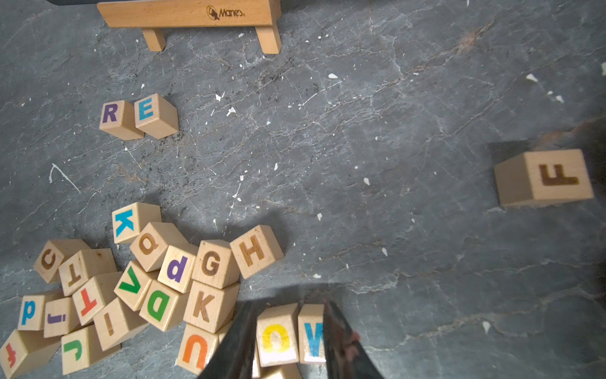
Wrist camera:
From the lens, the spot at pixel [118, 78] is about 11.0 inches away.
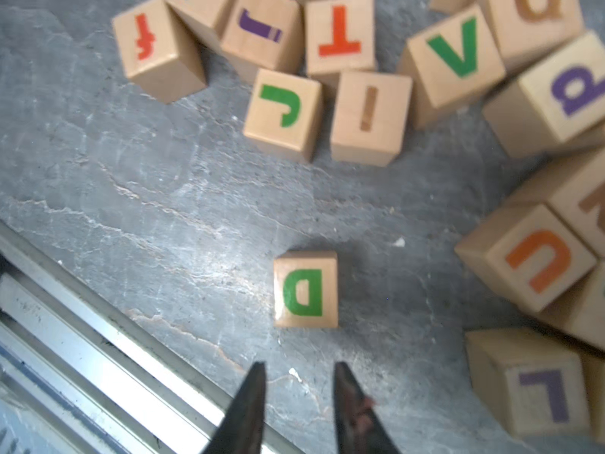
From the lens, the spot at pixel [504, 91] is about 4.3 inches away.
